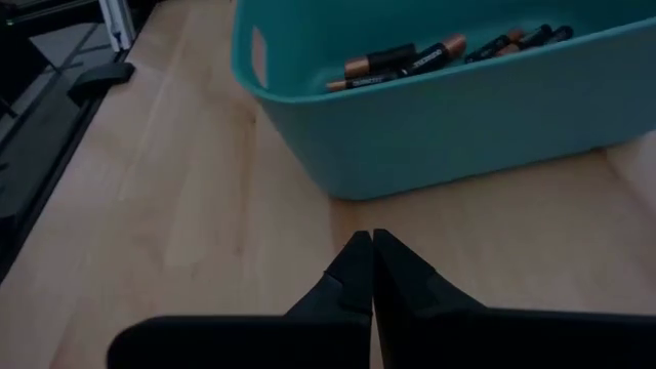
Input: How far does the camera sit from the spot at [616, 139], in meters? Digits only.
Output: 0.155
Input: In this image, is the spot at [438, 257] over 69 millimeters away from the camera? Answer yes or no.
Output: yes
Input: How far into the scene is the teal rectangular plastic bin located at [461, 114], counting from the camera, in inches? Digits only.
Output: 5.0
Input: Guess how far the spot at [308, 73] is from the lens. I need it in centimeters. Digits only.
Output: 23.5
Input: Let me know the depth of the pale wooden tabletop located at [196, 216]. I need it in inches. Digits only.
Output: 7.6
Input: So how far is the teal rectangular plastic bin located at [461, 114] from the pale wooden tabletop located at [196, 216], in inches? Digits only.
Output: 5.9
